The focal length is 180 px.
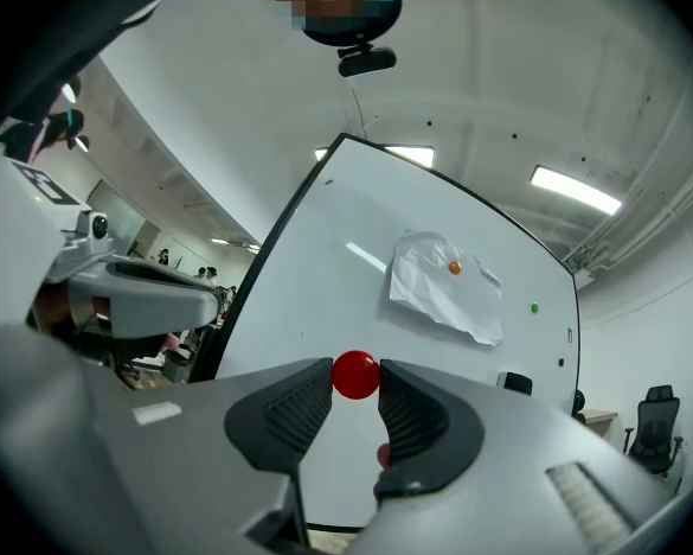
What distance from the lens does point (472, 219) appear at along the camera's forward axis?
411 millimetres

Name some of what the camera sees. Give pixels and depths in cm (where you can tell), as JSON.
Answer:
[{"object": "whiteboard", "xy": [319, 267], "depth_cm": 30.6}, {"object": "small round red magnet", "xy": [357, 376], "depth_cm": 10.8}, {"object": "crumpled white paper", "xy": [443, 288], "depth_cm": 32.8}, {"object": "orange magnet", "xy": [454, 267], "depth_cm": 34.5}, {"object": "green magnet", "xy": [536, 308]}]

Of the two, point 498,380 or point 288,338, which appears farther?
point 498,380

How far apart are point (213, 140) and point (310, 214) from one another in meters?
2.893

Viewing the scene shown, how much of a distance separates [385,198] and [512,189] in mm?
2853

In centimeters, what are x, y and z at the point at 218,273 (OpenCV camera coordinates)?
(-377.7, -10.2, 466.9)

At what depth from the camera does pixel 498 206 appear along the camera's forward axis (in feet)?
6.605

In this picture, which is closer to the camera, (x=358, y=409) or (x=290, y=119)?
(x=358, y=409)

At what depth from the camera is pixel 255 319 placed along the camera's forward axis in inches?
10.40

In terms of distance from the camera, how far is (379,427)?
239 millimetres

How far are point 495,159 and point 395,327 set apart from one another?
2.726 m

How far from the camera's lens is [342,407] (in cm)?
24.2

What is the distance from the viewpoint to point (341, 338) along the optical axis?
27.8 centimetres

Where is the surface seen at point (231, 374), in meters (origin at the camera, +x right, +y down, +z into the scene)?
(-0.179, 0.150, 0.233)

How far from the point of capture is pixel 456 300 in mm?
324

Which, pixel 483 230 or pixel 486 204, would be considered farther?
pixel 486 204

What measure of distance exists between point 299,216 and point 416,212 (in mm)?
261

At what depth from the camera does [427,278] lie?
1.064 feet
